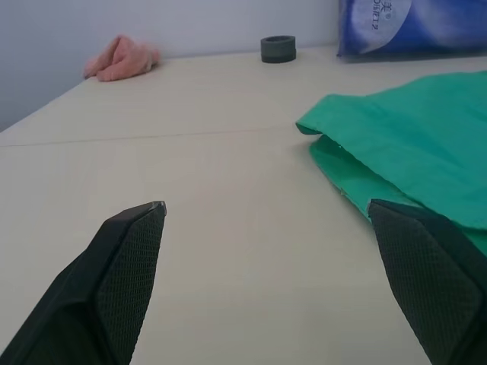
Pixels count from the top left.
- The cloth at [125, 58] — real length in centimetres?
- 14.0 centimetres
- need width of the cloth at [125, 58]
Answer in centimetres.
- 7.8 centimetres
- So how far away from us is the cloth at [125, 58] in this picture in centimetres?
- 54.3 centimetres
